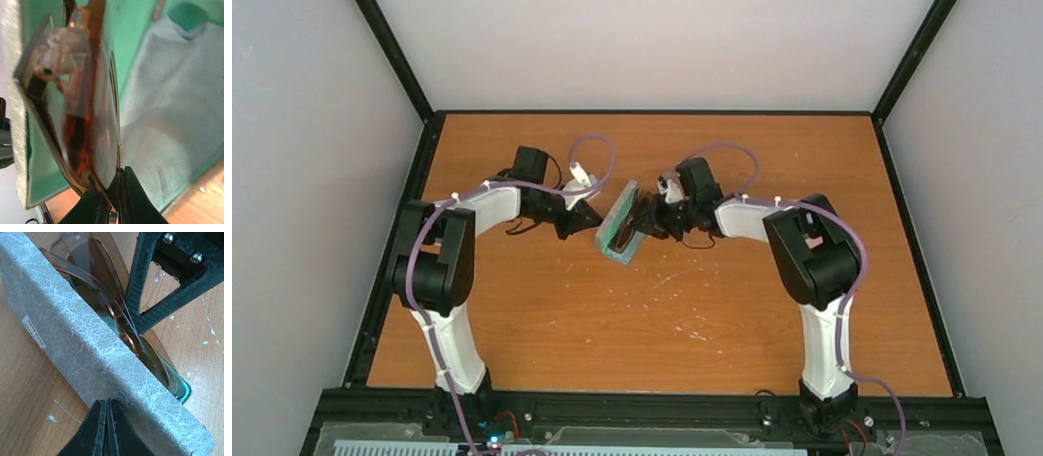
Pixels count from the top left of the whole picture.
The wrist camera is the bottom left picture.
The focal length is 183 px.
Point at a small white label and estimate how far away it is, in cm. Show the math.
Pixel: (34, 331)
Opposite edges: (24, 317), (42, 348)
Span in pixels = sqrt((42 - 24)^2 + (348 - 317)^2) = 36 px
Actual span: about 2.7 cm
Depth = focal length * actual span / span in pixels = 183 * 2.7 / 36 = 13.7 cm
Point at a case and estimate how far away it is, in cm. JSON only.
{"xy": [81, 348], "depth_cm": 9.1}
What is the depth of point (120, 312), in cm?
12.3
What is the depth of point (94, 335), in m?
0.09
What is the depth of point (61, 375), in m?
0.16
